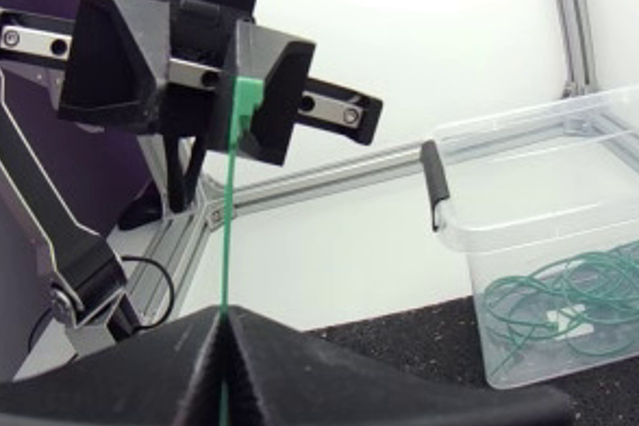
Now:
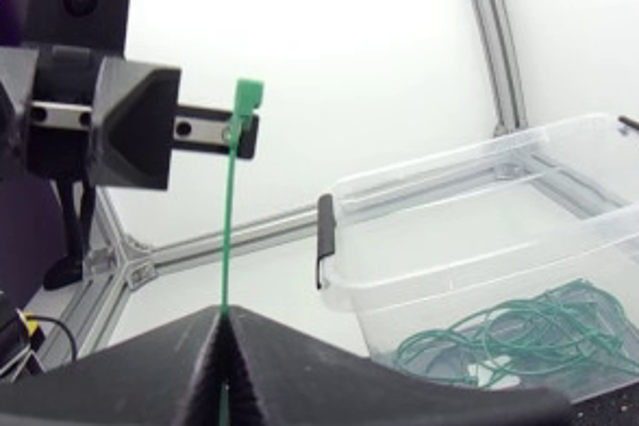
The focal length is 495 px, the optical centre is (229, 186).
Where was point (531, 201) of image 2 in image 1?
[604, 160]
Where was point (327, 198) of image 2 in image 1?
[430, 146]
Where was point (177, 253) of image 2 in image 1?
[256, 193]
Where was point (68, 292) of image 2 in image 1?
[147, 231]
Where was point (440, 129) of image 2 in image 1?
[513, 82]
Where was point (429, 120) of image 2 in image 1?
[503, 72]
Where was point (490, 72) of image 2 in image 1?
[562, 29]
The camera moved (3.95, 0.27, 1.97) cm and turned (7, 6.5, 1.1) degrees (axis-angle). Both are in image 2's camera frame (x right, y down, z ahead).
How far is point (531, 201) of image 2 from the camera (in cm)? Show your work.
Same point in image 1: (604, 160)
Lens distortion: too large to triangulate
Depth ≈ 39.3 cm
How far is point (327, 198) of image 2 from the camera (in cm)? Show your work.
Same point in image 1: (430, 146)
Lens distortion: too large to triangulate
Depth ≈ 38.2 cm
